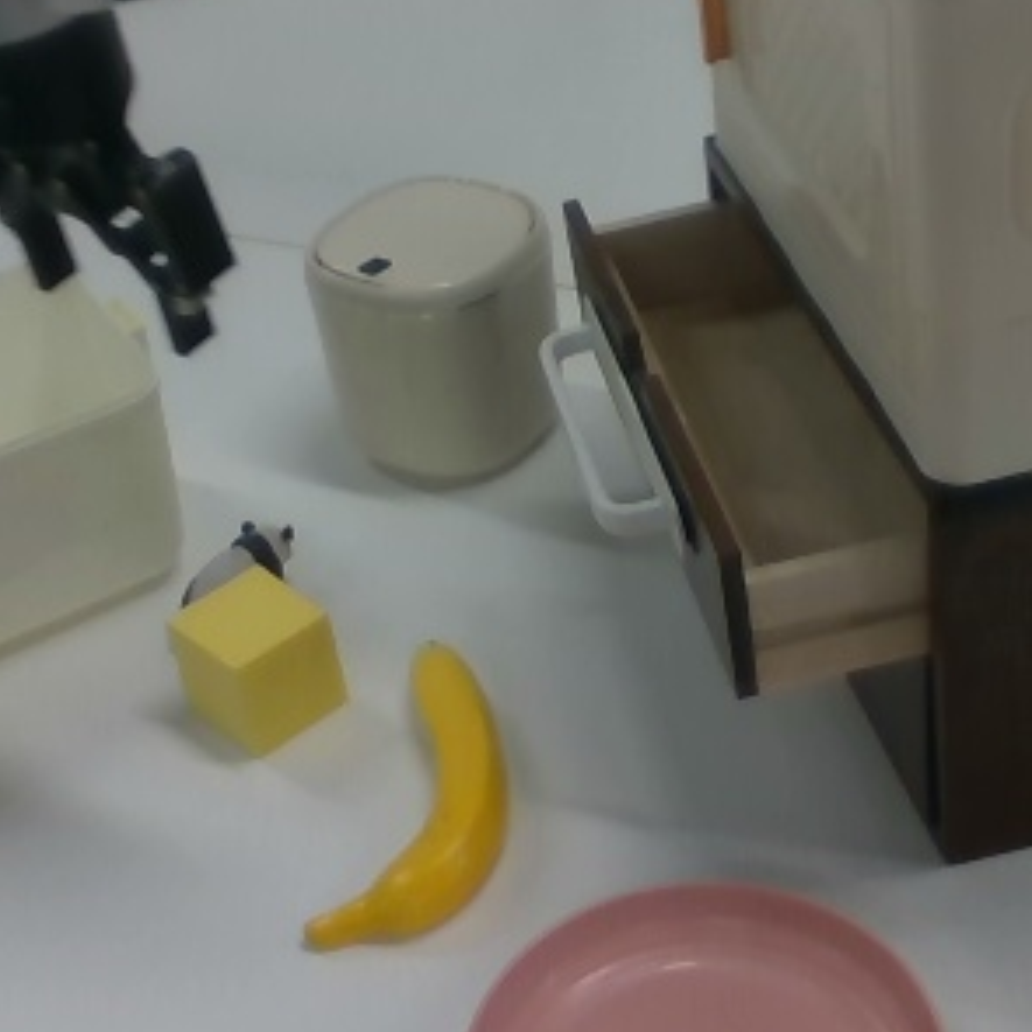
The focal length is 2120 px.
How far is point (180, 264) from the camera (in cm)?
87.1
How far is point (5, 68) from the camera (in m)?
0.83
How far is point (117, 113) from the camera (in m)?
0.86
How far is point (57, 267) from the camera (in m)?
0.98
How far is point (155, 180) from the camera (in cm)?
85.4
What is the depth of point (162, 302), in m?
0.91
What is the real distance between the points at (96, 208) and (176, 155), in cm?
4.8
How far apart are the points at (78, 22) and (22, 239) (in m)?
0.15
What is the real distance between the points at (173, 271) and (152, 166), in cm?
4.6
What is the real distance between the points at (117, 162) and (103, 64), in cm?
4.2
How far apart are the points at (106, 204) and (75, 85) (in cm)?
6.1
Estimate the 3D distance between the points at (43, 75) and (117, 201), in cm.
7.0
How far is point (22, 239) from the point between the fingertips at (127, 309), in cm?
5.7
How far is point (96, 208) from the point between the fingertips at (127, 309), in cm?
8.4
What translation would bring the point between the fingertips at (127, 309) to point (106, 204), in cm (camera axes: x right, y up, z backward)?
0.4, 4.1, 7.4
